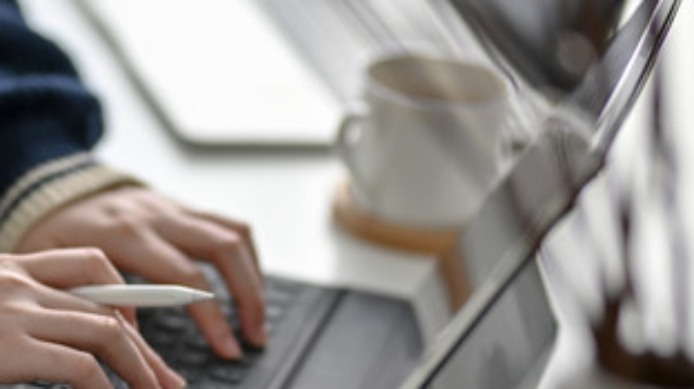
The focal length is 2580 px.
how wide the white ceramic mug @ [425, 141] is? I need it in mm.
100 mm

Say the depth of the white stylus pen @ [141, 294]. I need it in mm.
1484 mm

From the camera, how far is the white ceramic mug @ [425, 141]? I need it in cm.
165.0 cm

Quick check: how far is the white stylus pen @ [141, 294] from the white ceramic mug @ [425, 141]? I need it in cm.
26.5 cm

